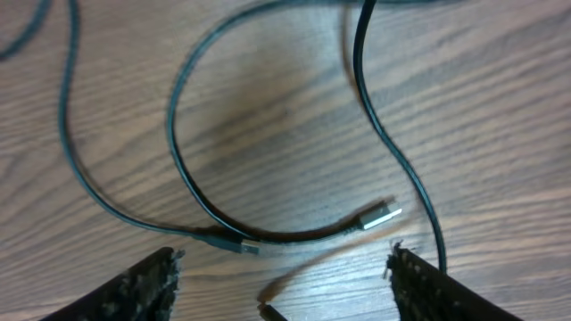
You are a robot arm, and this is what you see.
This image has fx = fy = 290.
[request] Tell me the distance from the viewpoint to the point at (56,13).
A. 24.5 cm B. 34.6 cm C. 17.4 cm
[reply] C. 17.4 cm
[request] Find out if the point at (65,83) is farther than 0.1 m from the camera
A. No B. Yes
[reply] B. Yes
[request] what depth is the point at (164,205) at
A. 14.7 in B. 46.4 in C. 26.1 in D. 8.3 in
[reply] D. 8.3 in
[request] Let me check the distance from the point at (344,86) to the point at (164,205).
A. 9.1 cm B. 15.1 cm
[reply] B. 15.1 cm
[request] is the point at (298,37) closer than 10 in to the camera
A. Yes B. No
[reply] A. Yes
